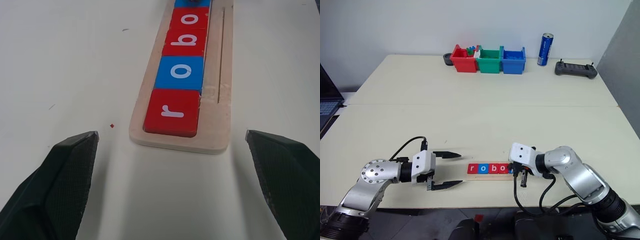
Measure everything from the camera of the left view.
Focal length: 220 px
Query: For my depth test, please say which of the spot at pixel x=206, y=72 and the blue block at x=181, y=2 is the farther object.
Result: the blue block at x=181, y=2
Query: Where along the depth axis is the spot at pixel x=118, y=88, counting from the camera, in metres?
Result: 0.152 metres
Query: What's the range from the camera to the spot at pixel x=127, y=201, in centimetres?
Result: 11.0 centimetres
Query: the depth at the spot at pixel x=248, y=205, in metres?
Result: 0.102 metres
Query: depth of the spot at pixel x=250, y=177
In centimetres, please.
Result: 10.9 centimetres
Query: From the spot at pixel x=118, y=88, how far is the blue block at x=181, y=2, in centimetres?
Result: 9.8 centimetres
